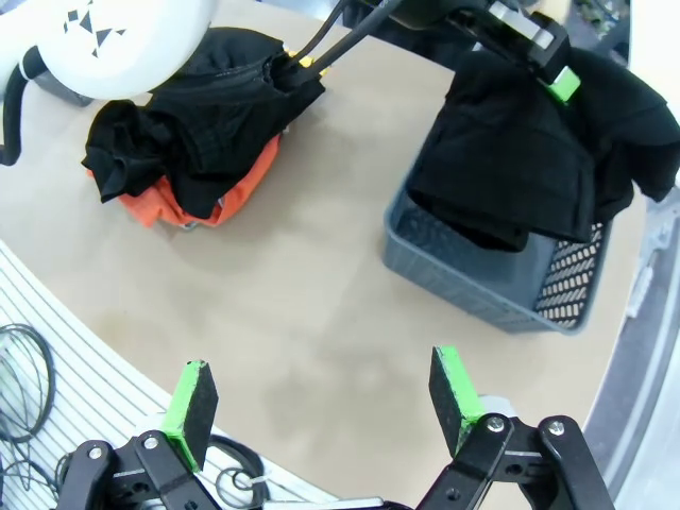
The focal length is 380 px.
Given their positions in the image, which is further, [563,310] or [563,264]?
[563,264]

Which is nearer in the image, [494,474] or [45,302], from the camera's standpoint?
[494,474]

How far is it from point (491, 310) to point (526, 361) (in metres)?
0.111

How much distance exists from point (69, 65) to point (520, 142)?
0.300 m

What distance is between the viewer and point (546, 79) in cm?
21.7

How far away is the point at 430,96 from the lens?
0.522 m

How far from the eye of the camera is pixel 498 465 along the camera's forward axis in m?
0.085

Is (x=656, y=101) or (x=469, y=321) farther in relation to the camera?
(x=469, y=321)

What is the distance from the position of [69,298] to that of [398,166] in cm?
48.8

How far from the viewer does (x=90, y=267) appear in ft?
1.495

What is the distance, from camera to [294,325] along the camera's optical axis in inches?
17.36

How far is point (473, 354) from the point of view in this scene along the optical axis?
0.433m

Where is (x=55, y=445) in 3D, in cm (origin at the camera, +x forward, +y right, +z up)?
(51.7, -52.5, -33.4)

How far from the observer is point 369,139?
0.501 metres

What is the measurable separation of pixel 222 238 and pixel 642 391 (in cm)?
174.8

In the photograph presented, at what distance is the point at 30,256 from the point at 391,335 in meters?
0.544

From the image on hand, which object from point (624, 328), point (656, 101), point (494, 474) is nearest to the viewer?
point (494, 474)

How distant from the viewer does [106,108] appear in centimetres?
40.4

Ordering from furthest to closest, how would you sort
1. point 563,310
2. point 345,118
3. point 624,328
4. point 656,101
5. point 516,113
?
point 624,328 → point 345,118 → point 563,310 → point 516,113 → point 656,101

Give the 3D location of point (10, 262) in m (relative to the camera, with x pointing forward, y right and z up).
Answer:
(0.599, -0.694, 0.004)

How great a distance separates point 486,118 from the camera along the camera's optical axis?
27.8cm

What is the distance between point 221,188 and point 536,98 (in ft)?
1.097

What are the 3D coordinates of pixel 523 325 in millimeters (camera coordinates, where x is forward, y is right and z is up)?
(373, 192, -64)
